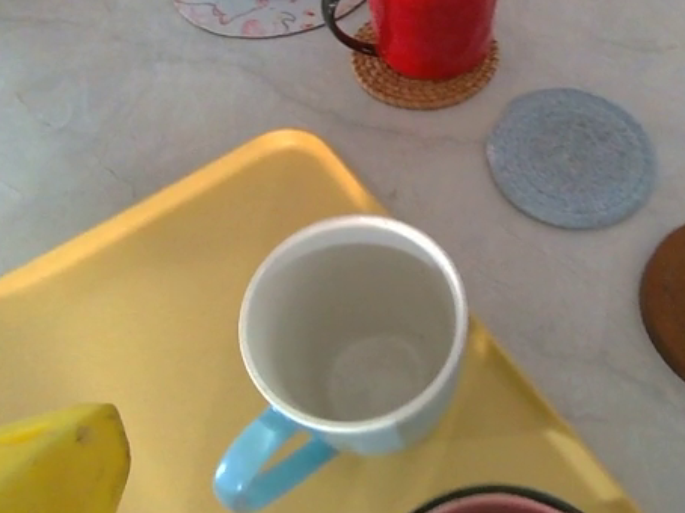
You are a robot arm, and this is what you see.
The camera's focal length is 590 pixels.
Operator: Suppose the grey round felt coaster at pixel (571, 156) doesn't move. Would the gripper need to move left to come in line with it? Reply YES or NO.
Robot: NO
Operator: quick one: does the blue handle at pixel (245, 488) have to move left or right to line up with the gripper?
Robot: right
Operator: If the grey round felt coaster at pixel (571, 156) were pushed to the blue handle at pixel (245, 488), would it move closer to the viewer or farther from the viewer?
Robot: closer
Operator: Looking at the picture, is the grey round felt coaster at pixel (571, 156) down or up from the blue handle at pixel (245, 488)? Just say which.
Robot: up
